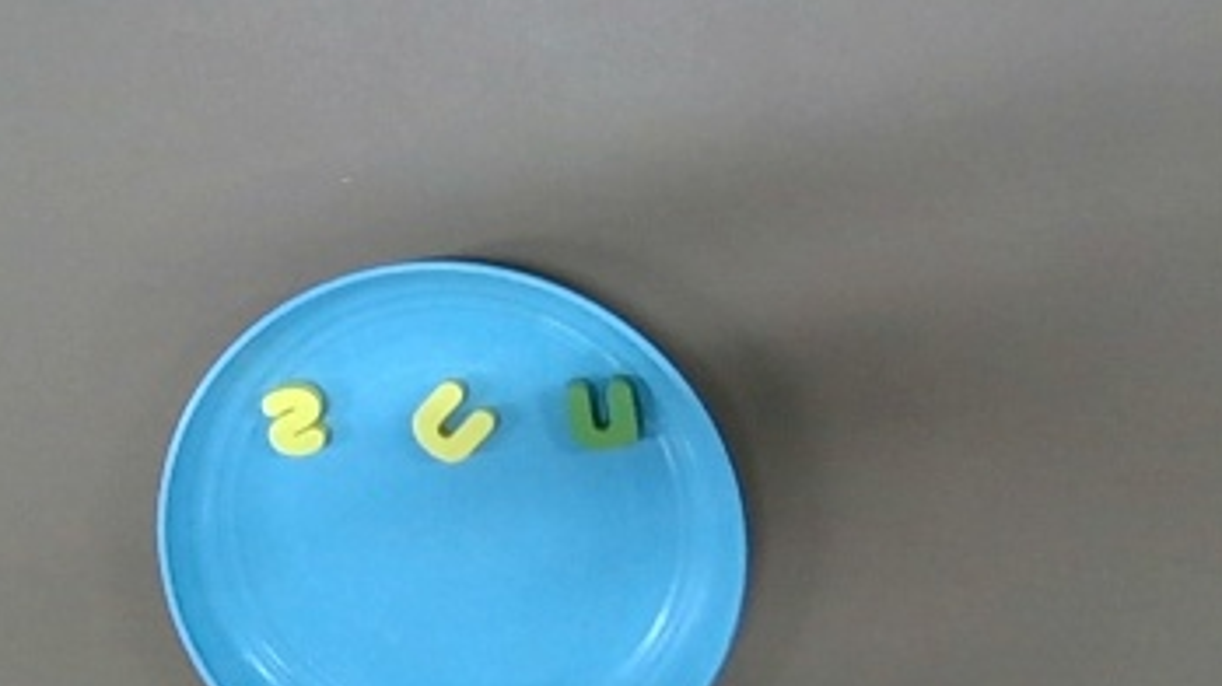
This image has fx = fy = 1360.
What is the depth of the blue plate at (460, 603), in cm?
46.0
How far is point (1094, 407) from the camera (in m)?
0.45
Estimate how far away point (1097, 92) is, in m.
0.43
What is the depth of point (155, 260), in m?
0.47
